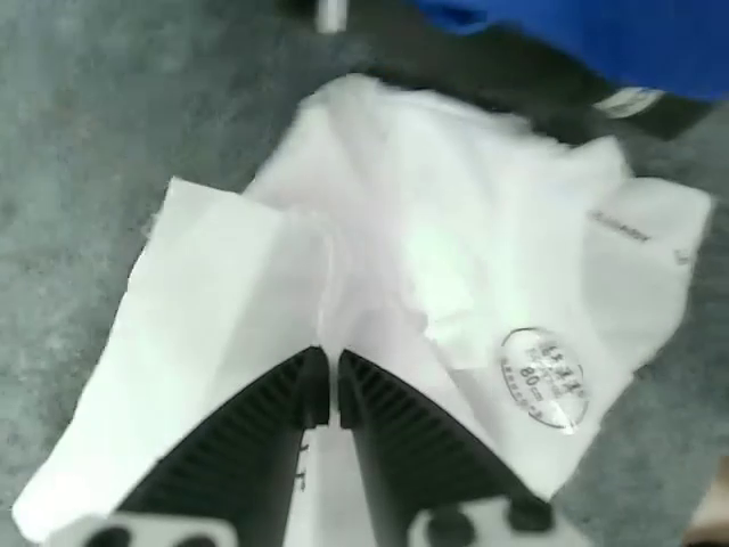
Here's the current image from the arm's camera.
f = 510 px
Operator: Work out how far point [720, 43] is from the camera's viewpoint. Report lengths in centimeters. Spell it out.
Robot: Eleven centimetres.
Operator: Work out how far the white shirt at [457, 229] is from the camera's viewpoint. Report lengths in centimeters. Spell it out.
Robot: Fourteen centimetres.
Operator: Work out how far point [104, 374] is from the camera's viewpoint. Report lengths in centimeters. Spell it out.
Robot: Sixteen centimetres.
Operator: Work out how far point [661, 368] is from the camera's viewpoint. Report lengths in centimeters. Spell it out.
Robot: Seventeen centimetres.
Operator: Work out how far point [399, 149] is from the camera's viewpoint. Report lengths in centimeters. Spell it out.
Robot: Fourteen centimetres.
Operator: Work out how far point [163, 276] is from the camera's viewpoint. Report lengths in centimeters. Spell it out.
Robot: Sixteen centimetres.
